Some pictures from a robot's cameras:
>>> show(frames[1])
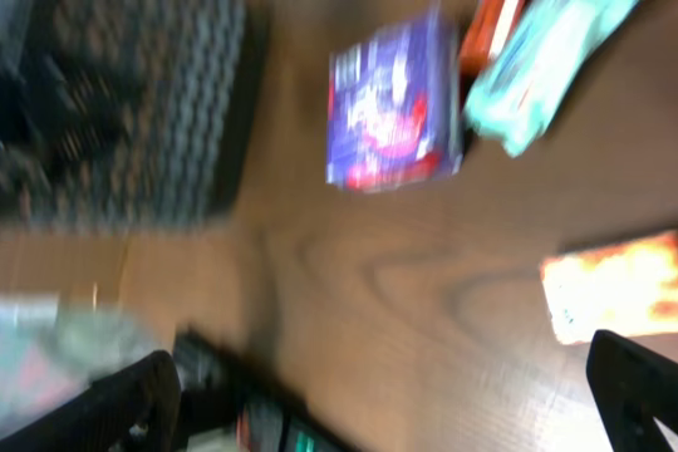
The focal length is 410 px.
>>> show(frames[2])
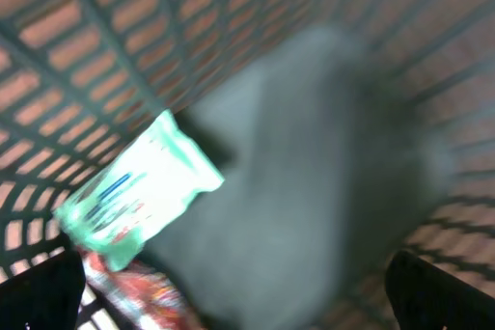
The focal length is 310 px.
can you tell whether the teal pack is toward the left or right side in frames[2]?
left
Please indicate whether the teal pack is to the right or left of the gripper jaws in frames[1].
right
